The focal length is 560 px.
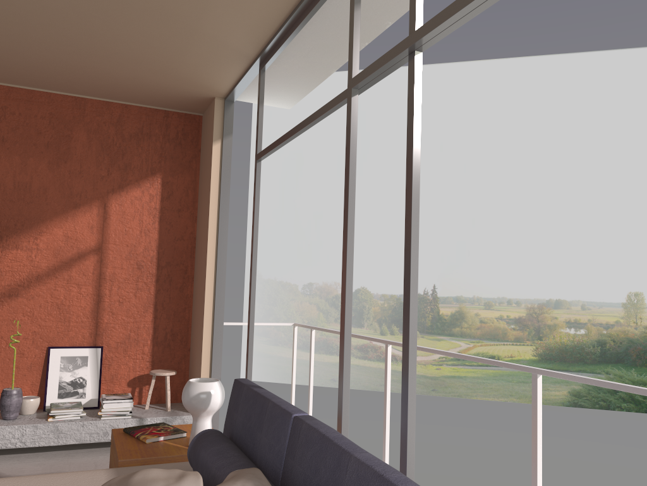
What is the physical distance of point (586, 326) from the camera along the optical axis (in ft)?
64.1

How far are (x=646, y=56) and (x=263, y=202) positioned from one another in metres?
15.2

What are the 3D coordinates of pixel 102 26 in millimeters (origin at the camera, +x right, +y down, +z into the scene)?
(-1521, -1486, 3859)

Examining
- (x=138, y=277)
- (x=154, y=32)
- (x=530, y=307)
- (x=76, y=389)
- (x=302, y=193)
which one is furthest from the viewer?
(x=302, y=193)

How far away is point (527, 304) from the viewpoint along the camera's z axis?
20.2 m

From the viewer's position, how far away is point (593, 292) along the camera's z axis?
64.3 feet

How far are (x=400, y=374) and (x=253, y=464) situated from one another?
19747 mm

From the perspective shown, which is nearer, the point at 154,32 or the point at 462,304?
the point at 154,32

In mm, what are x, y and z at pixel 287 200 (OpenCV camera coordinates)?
(-1471, -1757, 23090)

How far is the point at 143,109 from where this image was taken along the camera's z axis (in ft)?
18.0

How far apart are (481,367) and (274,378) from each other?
8058 mm

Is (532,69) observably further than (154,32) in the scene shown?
Yes

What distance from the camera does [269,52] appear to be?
4126 mm

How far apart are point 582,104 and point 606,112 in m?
0.85

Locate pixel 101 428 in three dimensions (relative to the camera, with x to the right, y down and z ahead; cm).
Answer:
(-184, 153, 464)

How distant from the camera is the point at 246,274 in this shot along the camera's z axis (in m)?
23.3

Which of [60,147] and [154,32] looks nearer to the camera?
[154,32]

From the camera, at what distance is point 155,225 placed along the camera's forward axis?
548cm

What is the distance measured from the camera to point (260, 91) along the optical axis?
433cm

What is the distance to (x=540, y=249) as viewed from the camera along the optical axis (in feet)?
66.2

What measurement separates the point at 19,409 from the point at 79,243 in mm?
1502

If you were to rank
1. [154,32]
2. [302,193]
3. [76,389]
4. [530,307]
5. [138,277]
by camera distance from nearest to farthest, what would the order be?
1. [154,32]
2. [76,389]
3. [138,277]
4. [530,307]
5. [302,193]

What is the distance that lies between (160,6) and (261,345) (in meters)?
20.1
